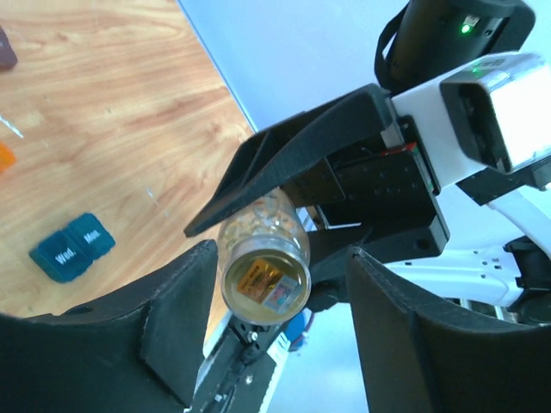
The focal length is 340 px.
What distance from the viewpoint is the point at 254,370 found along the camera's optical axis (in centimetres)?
43.3

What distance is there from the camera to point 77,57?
372mm

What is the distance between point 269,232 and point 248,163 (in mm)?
71

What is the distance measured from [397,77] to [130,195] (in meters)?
0.29

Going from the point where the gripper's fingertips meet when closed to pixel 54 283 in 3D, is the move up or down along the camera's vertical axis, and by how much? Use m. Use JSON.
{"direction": "down", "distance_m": 0.044}

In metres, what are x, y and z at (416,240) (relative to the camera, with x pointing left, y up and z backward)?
(-0.074, -0.017, -0.182)

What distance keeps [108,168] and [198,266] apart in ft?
0.97

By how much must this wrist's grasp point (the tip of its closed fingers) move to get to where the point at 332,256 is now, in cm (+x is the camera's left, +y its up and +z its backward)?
(-3.1, -0.9, -4.4)

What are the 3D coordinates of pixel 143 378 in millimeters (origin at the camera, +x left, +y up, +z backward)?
(31, -38, -76)

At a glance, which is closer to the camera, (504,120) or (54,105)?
(504,120)

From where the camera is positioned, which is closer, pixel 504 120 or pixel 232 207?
pixel 504 120

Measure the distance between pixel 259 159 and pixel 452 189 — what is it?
1.901 ft

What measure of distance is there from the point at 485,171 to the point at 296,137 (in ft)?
0.53

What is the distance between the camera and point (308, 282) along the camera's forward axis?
0.488 feet

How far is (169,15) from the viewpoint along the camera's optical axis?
53.7 cm

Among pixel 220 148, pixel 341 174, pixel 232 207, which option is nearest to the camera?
pixel 232 207

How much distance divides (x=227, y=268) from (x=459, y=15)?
18.5 centimetres

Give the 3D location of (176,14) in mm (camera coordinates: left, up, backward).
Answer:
(174, 327, -556)

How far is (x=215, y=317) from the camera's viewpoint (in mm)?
417

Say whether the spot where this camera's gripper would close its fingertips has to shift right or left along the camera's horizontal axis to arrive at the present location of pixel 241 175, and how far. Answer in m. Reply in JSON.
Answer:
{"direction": "left", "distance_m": 0.023}

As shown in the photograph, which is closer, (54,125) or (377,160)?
(377,160)

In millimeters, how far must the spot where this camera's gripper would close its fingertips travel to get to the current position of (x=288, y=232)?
15

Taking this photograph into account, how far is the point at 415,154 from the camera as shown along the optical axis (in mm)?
172

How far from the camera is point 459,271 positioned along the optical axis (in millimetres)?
403

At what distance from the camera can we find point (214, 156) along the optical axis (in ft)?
1.69

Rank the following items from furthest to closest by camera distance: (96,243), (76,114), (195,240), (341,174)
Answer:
(195,240) > (76,114) > (96,243) > (341,174)

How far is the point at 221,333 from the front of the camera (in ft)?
1.37
